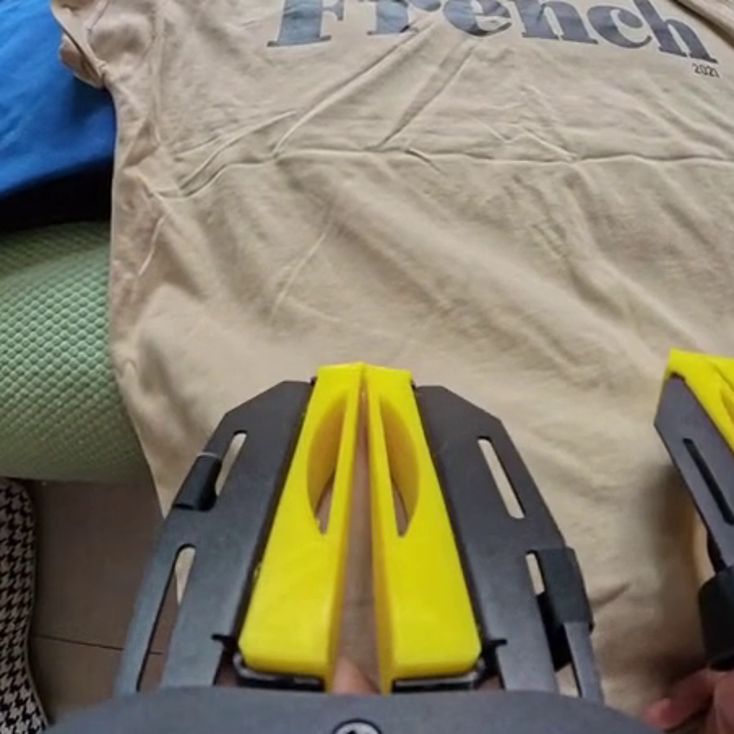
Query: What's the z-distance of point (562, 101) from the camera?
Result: approx. 294 millimetres
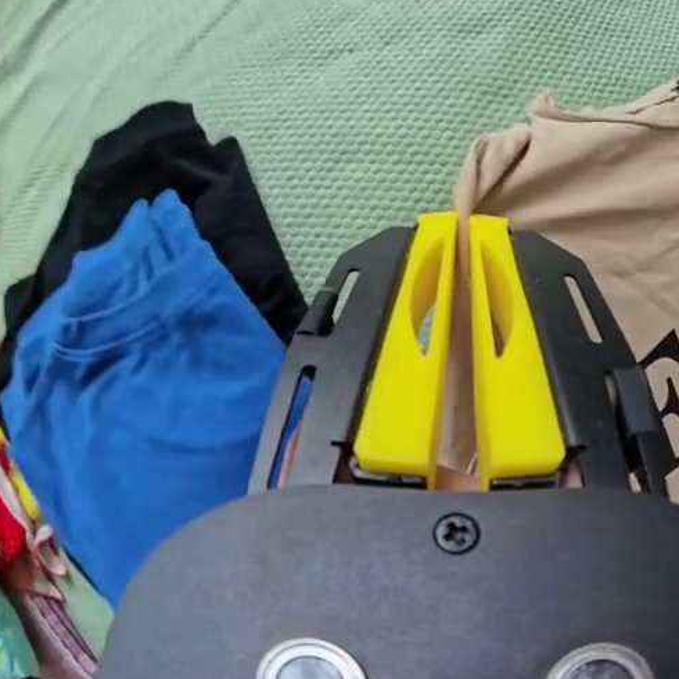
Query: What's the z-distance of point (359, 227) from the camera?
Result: approx. 257 millimetres
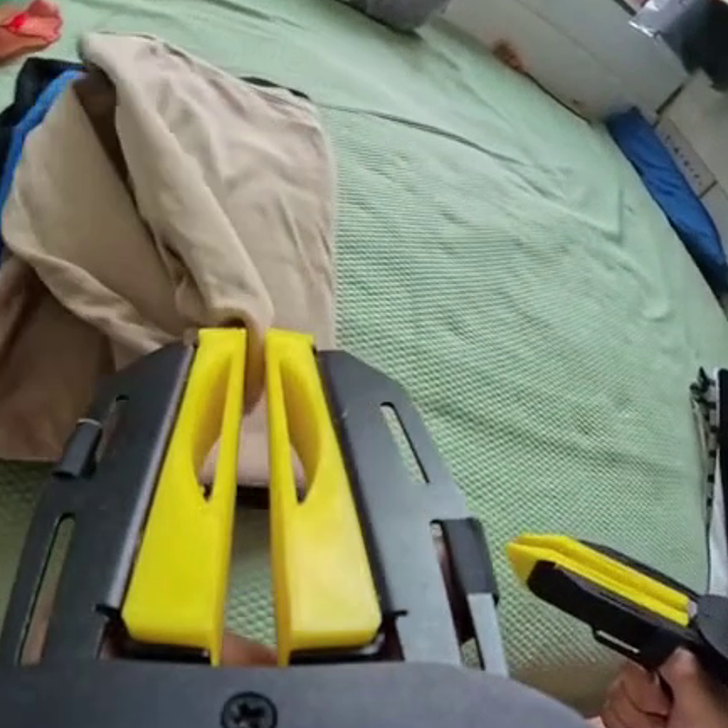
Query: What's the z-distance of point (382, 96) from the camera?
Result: approx. 752 millimetres
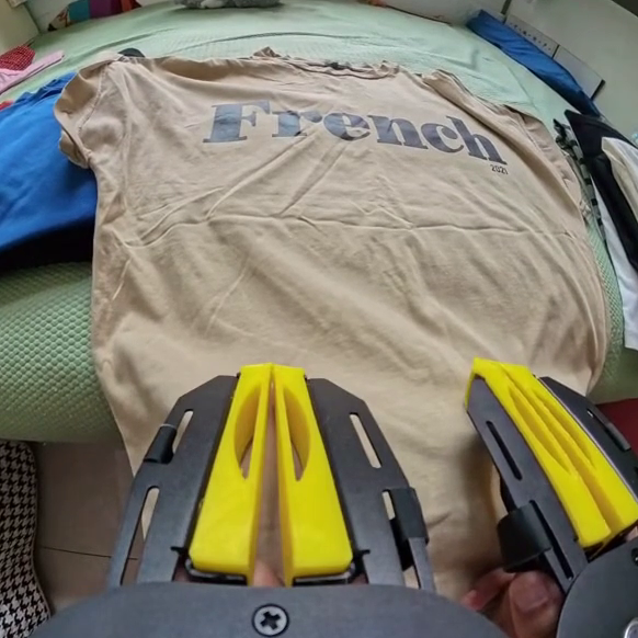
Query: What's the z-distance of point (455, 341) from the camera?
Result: approx. 268 millimetres
